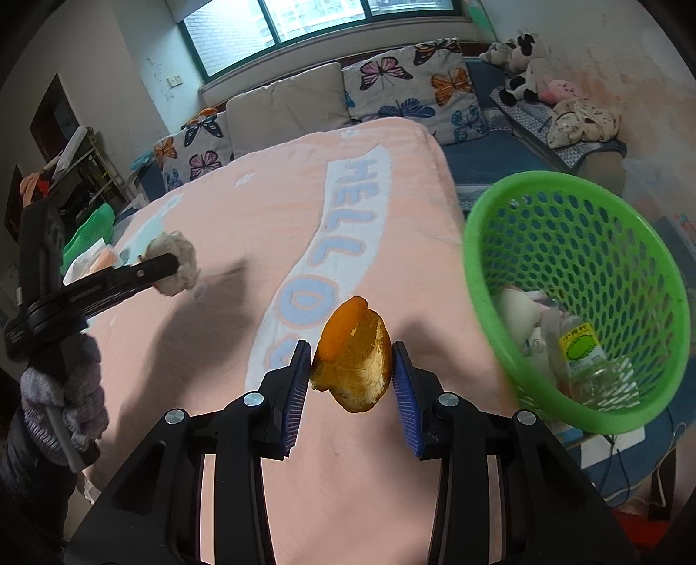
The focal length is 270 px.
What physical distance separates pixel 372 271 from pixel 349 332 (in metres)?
0.12

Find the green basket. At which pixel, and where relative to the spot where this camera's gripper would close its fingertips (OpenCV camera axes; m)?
(579, 300), offset (0.340, -0.007, 0.161)

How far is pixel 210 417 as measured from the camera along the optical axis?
0.07 metres

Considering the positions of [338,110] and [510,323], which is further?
[338,110]

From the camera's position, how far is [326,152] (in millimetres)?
420

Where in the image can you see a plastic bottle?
(583, 352)

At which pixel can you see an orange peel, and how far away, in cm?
[353,360], 10.9 cm

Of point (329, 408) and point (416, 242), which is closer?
point (329, 408)

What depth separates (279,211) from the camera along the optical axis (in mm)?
334

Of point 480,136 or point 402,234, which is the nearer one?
point 402,234

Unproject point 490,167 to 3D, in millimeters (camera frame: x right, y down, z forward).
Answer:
(495, -401, 795)

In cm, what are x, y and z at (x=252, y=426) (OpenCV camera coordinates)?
(-2.9, 4.3, 6.7)

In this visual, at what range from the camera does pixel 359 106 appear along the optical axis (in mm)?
940

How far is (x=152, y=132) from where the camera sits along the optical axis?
3.829ft

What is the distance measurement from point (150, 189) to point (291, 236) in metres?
1.67

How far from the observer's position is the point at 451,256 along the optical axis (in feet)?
0.69

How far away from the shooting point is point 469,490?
4.2 cm

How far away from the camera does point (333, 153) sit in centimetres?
41.0

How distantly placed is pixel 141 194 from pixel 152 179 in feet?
0.65

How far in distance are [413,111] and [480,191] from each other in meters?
0.48
